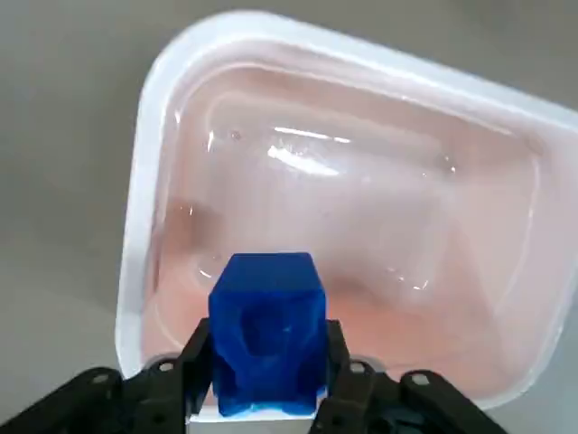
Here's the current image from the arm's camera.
[request] Check if the spot at column 309, row 181 is closer to camera than the spot at column 231, row 392.
Options: No | Yes
[reply] No
[request] From the camera, how far is the spot at column 517, row 187?
Options: 141 millimeters | 212 millimeters | 320 millimeters | 484 millimeters
[reply] 320 millimeters
[request] Work out how far the spot at column 548, row 395 is from the camera's viewpoint.
Options: 2066 millimeters | 1288 millimeters | 802 millimeters | 500 millimeters
[reply] 500 millimeters
[request] Estimate, in the real 3D scene, the distance from the spot at column 94, row 310 to the spot at column 116, row 168.
Options: 64 millimeters | 134 millimeters | 14 millimeters | 30 millimeters
[reply] 134 millimeters
[request] For this image, determine the depth of the spot at column 116, row 168.
Options: 2216 millimeters | 1138 millimeters | 300 millimeters | 584 millimeters
[reply] 300 millimeters
[request] What is the depth value of the spot at column 94, row 310?
Options: 150 millimeters | 323 millimeters
[reply] 323 millimeters
